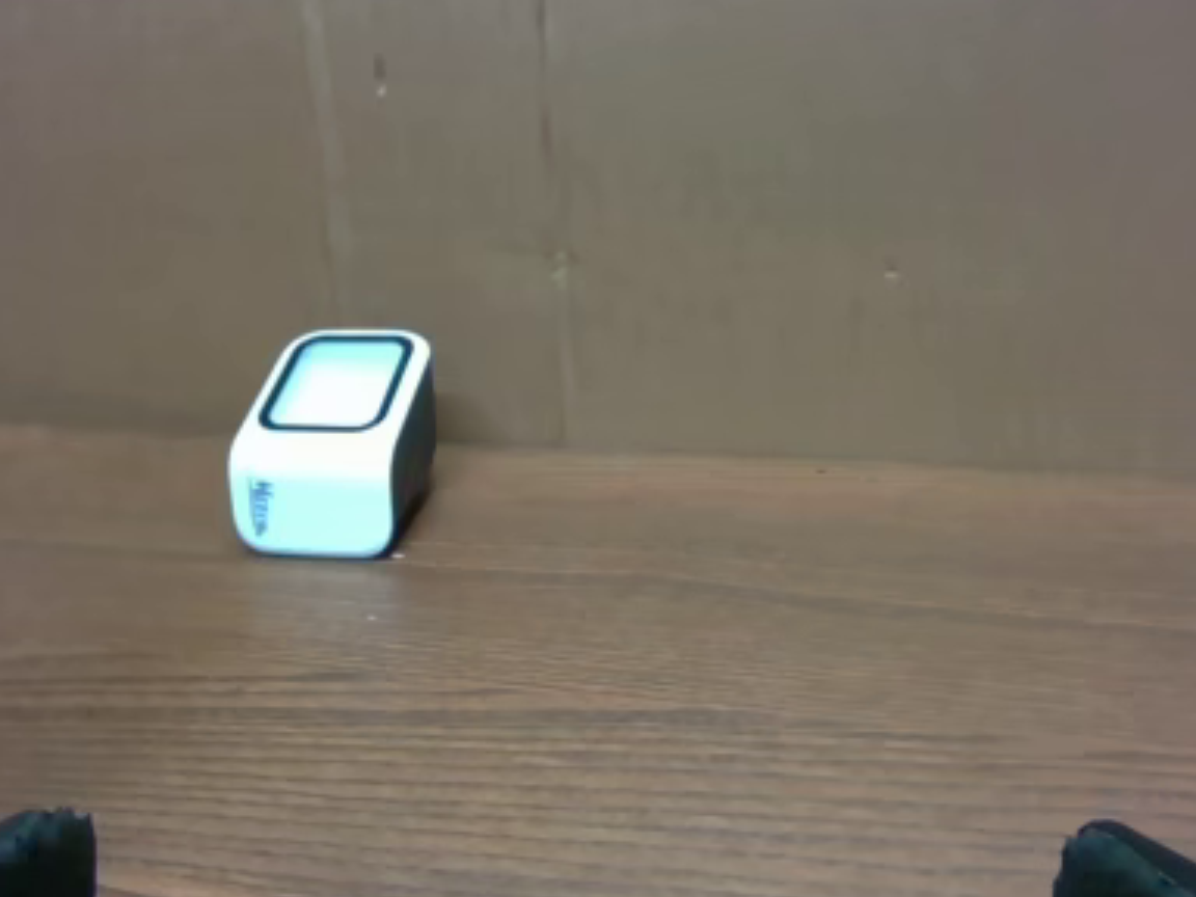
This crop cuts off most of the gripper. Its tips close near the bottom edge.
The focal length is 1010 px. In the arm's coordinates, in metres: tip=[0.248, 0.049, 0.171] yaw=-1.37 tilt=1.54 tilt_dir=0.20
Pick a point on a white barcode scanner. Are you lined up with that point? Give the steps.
White barcode scanner: at (331, 443)
Where the gripper would land if it went straight down: below the image
Error right in the image ~ -0.132 m
Error up in the image ~ 0.401 m
Image right, in the arm's axes = (cos(yaw), sin(yaw)) = (cos(-1.37), sin(-1.37)) = (0.199, -0.980)
Image up, in the arm's axes = (-sin(yaw), cos(yaw)) = (0.980, 0.199)
Move = error right * image right + error up * image up = -0.132 * (0.199, -0.980) + 0.401 * (0.980, 0.199) = (0.367, 0.209) m
New position = tip + move = (0.248, 0.049) + (0.367, 0.209) = (0.615, 0.258) m
Length of the move = sqrt(0.367**2 + 0.209**2) = 0.422 m
Lined up (within 0.02 m)? 0.422 >= 0.02, so no
